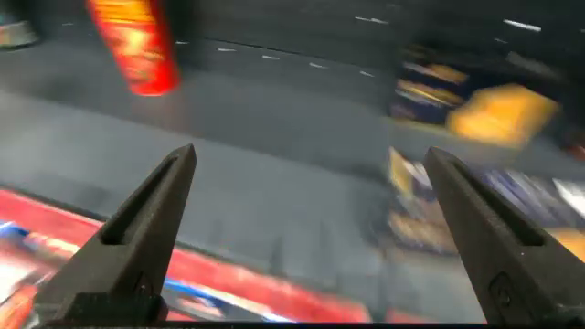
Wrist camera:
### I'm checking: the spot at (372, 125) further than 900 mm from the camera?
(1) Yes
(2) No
(2)

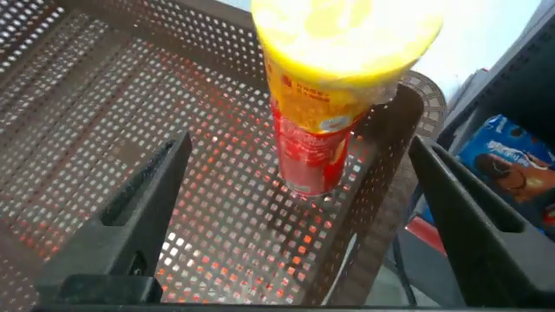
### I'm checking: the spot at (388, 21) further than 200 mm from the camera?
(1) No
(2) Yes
(1)

